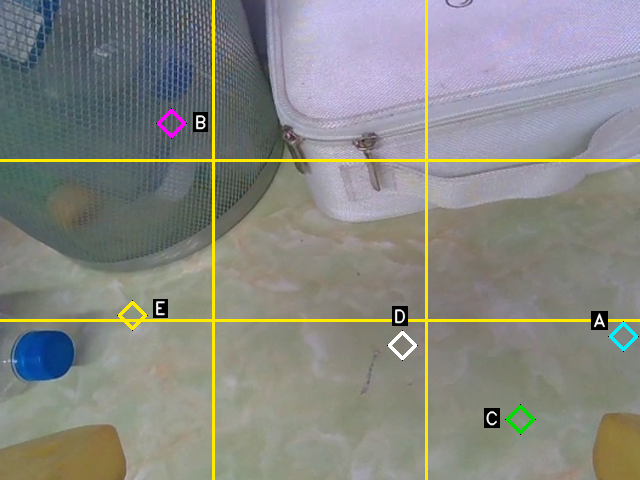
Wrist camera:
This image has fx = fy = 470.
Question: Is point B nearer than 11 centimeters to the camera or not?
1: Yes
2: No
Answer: 2

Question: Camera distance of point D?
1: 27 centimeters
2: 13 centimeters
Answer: 1

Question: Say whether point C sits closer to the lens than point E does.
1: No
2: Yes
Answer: 2

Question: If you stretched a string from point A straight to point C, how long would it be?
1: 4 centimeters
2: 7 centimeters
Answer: 2

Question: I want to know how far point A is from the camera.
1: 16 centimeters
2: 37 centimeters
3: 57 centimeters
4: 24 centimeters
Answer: 4

